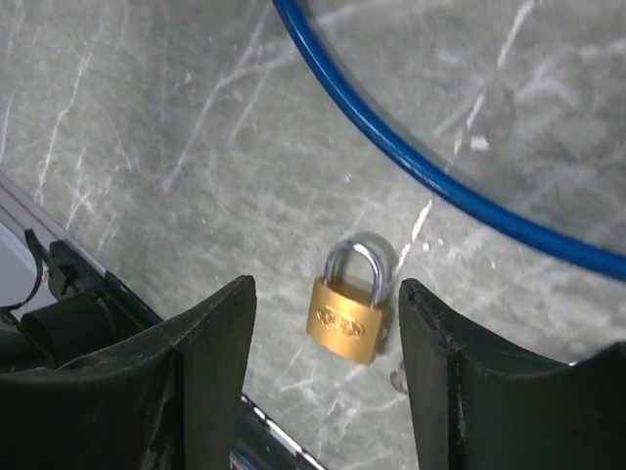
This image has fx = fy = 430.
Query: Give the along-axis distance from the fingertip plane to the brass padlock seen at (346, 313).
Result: 42 mm
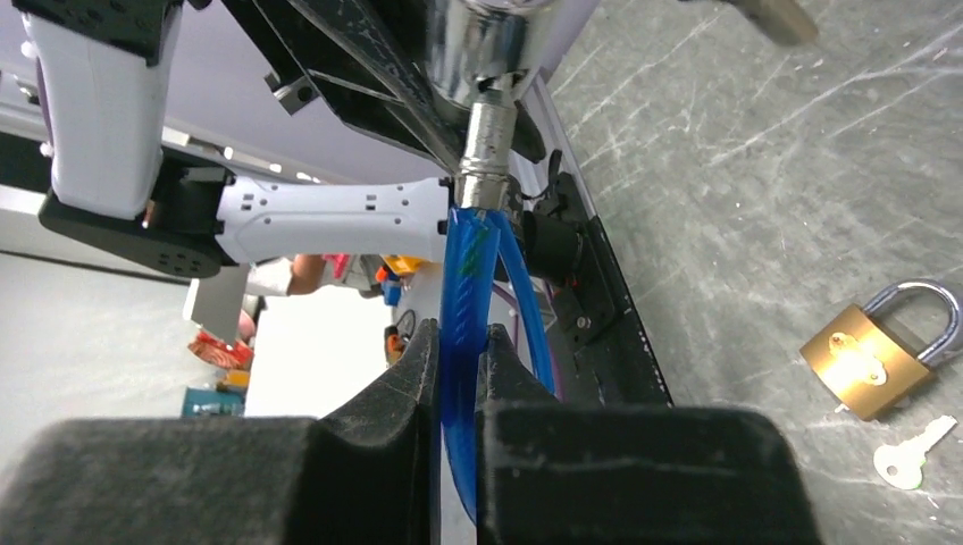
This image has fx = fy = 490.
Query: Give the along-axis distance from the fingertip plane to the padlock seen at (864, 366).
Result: 42 mm
